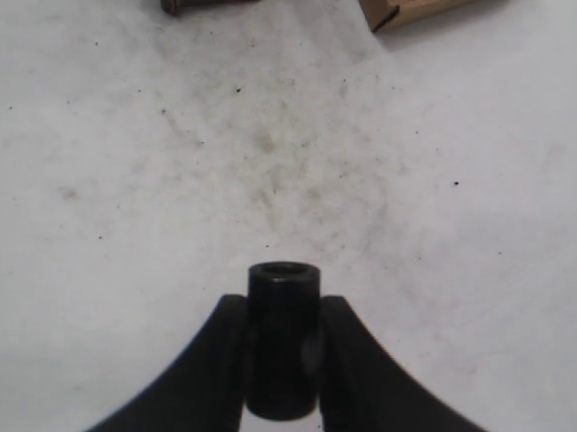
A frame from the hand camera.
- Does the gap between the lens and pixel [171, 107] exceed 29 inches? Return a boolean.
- False
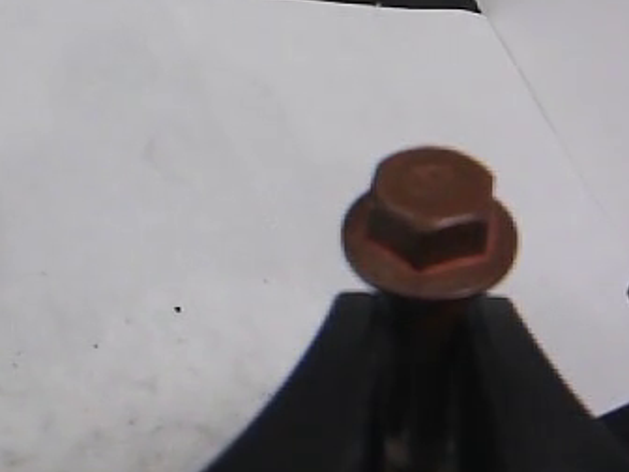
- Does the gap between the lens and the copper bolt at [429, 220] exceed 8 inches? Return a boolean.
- False
